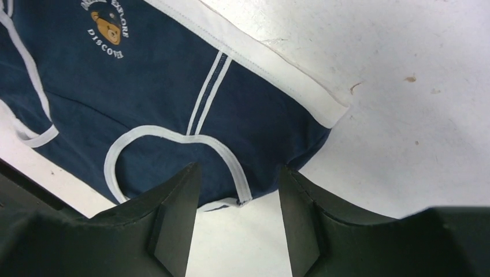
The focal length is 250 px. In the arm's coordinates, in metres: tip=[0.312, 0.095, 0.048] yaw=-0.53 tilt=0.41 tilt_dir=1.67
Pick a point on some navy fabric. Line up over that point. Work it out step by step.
Navy fabric: pixel (118, 89)
Spot straight below the gripper: (251, 138)
Error right in the image ≈ -0.103 m
Error up in the image ≈ 0.027 m
Image right, in the arm's axes = (cos(yaw), sin(yaw)) = (cos(-0.53), sin(-0.53)) = (0.863, -0.506)
Image up, in the arm's axes = (-sin(yaw), cos(yaw)) = (0.506, 0.863)
Move = error right · image right + error up · image up = -0.103 · (0.863, -0.506) + 0.027 · (0.506, 0.863) = (-0.075, 0.075) m
Goal = tip + move = (0.312, 0.095) + (-0.075, 0.075) = (0.237, 0.170) m
Length of the move = √((-0.075)² + 0.075²) = 0.106 m
Already lined up (within 0.02 m)? 0.106 ≥ 0.02, so no
